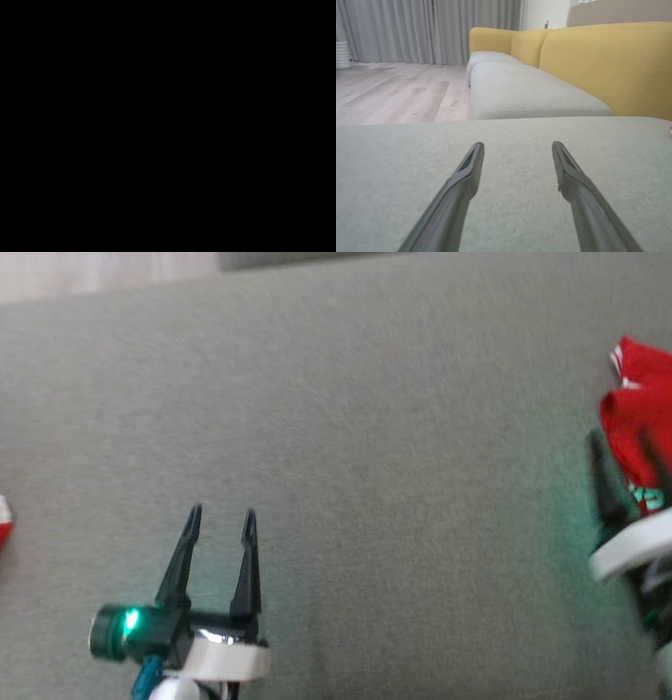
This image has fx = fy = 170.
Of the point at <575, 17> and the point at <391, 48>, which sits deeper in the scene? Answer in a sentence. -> My answer is the point at <391, 48>.
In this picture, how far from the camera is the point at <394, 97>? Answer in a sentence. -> It's about 1.60 meters away.
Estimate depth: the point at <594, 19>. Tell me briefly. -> Depth: 1.31 meters.
